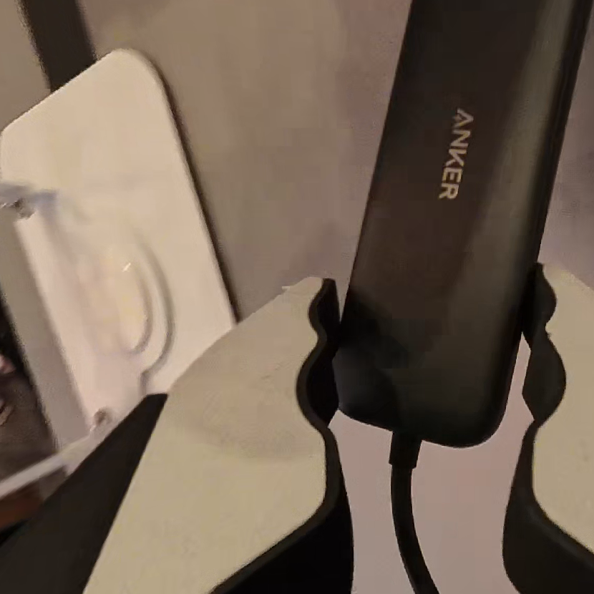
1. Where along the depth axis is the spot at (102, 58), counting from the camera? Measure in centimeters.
approximately 32.0cm
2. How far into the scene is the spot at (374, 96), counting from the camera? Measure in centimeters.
approximately 22.4cm
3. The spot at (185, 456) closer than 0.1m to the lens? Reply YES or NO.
YES
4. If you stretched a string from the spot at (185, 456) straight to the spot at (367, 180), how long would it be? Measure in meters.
approximately 0.171m
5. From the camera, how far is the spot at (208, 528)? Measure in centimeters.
approximately 7.3cm
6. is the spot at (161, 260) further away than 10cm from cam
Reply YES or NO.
YES
